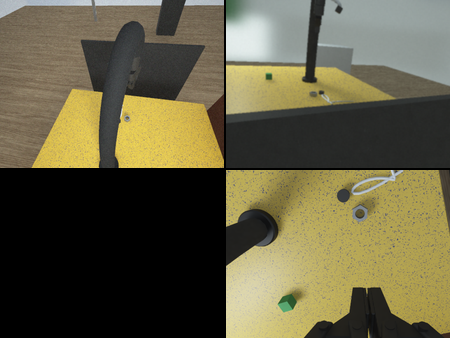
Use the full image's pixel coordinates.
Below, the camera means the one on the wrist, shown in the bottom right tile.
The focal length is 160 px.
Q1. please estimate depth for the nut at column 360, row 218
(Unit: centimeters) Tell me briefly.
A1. Relative to the camera, the nut at column 360, row 218 sits at a depth of 35.1cm.

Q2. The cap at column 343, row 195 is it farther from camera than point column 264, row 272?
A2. No

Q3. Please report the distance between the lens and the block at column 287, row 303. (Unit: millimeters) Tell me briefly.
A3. Relative to the camera, the block at column 287, row 303 sits at a depth of 463mm.

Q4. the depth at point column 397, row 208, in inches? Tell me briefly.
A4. From where the picture was taken, point column 397, row 208 is about 13.6in away.

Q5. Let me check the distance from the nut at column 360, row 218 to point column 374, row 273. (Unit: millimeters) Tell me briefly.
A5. The distance of the nut at column 360, row 218 from point column 374, row 273 is about 158mm.

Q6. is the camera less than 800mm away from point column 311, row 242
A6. Yes

